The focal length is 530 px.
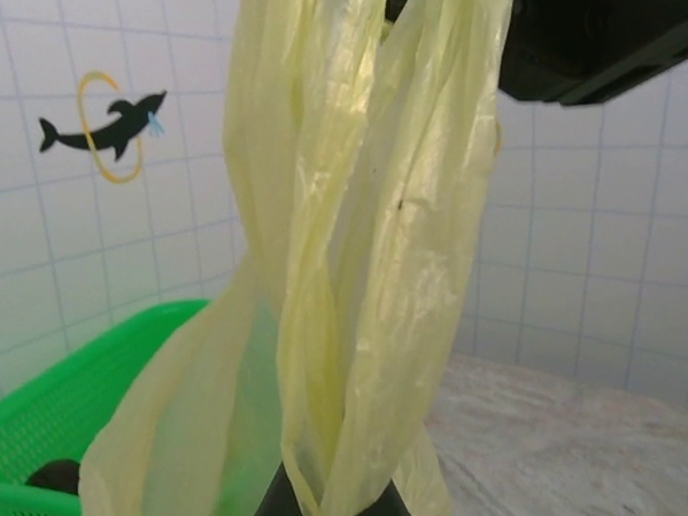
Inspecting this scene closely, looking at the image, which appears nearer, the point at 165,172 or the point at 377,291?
the point at 377,291

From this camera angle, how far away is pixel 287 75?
79 mm

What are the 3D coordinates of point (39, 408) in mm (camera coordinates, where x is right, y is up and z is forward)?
(-293, -144, 490)

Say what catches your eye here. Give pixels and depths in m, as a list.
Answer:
- plastic bag (352, 243): 0.081 m

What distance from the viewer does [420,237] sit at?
77mm

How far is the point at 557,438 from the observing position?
0.55m

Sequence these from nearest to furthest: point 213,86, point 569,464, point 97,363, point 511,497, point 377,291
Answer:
1. point 377,291
2. point 511,497
3. point 569,464
4. point 97,363
5. point 213,86

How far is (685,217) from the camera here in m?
0.63

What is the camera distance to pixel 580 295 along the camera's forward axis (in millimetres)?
717

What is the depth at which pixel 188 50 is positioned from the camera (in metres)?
0.68

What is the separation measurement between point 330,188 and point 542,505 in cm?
47.9

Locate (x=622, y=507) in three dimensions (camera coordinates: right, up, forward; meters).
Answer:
(0.241, -0.216, 0.460)

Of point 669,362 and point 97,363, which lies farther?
point 669,362

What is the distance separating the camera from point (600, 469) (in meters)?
0.51

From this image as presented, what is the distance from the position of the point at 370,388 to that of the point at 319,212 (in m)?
0.03

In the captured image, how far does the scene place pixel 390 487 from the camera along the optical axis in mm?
67

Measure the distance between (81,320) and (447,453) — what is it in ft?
1.43

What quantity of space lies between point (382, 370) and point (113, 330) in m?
0.61
